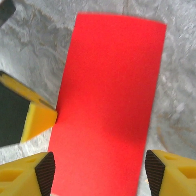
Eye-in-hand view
TCP lateral offset to the paper at (x=110, y=90) ... Right 1.2cm.
the paper at (x=110, y=90) along-axis offset from the fingertips ... 8.0cm.
